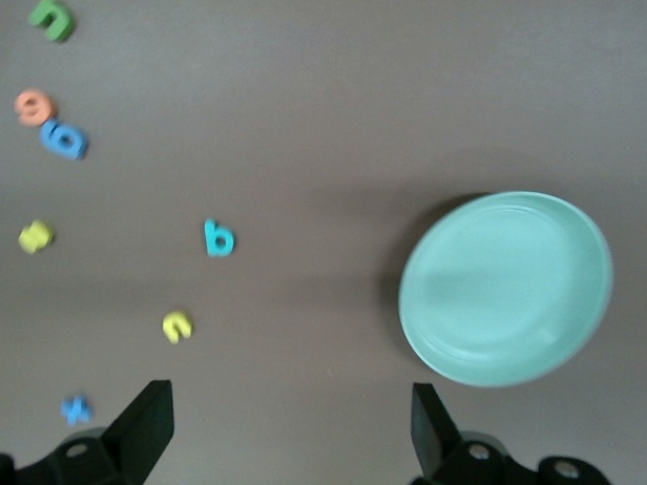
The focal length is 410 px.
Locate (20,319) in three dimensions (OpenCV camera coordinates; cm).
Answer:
(-30.0, 7.7, 39.8)

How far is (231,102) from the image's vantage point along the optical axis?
1.130 ft

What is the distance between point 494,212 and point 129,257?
1.123ft

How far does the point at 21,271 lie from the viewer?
0.383 metres

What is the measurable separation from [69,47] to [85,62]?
0.050 ft

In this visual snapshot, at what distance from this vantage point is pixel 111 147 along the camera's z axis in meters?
0.352

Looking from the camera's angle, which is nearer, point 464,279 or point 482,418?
point 464,279

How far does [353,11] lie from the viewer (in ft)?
1.071

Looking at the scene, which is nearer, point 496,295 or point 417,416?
point 417,416

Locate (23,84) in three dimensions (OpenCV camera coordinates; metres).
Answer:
(-0.249, -0.131, 0.335)

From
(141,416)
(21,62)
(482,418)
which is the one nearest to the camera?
(141,416)

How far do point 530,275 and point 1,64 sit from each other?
0.502m

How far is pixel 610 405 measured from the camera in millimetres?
450

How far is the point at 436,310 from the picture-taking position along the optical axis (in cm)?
40.0

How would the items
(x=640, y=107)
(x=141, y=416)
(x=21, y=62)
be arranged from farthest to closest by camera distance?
(x=640, y=107), (x=21, y=62), (x=141, y=416)

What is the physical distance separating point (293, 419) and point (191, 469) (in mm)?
136

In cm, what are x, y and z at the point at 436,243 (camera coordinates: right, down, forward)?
(10.5, 0.1, 37.7)

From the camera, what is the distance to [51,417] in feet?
1.421

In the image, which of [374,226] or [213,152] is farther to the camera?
[374,226]

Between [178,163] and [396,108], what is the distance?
197 mm

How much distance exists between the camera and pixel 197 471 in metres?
0.461

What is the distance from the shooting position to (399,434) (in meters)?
0.453

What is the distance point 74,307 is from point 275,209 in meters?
0.224
